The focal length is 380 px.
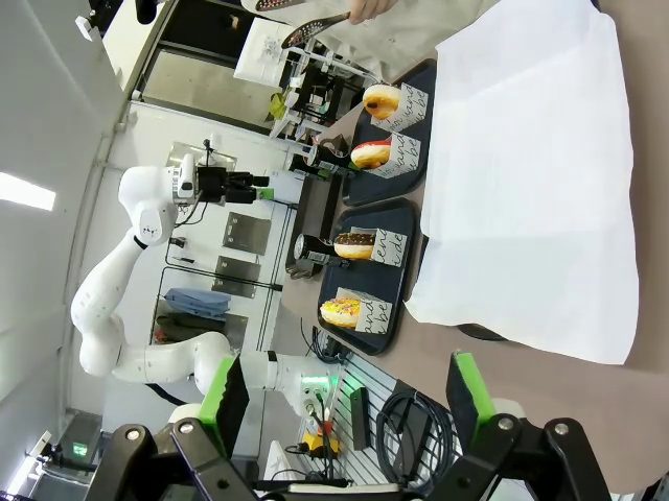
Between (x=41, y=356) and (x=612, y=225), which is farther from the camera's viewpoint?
(x=41, y=356)

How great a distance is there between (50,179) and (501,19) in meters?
3.426

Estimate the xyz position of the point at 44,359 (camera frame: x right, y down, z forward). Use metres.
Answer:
(-2.890, 1.011, 2.874)

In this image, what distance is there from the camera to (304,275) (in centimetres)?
101.7

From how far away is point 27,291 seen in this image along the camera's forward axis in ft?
8.146

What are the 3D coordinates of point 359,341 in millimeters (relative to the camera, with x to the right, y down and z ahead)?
(43, 152, 673)

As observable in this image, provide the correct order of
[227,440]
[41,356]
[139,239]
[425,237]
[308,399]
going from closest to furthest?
1. [227,440]
2. [425,237]
3. [139,239]
4. [308,399]
5. [41,356]

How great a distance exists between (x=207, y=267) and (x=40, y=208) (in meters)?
1.987

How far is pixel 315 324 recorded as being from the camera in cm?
89.6

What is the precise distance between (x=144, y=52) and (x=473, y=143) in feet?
14.149

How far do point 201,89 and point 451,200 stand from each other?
428.6 cm

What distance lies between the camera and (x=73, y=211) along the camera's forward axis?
10.275ft

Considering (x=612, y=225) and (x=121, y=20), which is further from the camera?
(x=121, y=20)

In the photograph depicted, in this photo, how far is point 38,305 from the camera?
2.693m

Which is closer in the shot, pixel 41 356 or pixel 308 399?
pixel 308 399

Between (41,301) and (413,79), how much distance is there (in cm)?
361.8

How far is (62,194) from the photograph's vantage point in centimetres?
282.1

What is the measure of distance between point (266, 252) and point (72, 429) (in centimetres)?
313.8

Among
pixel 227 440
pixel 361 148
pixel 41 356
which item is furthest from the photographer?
pixel 41 356

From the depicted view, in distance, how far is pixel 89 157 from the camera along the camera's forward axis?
10.365 ft

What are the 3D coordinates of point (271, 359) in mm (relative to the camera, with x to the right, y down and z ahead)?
(-187, 296, 1066)

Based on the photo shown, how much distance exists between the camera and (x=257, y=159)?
13.577 feet

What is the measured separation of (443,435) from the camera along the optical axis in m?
0.609
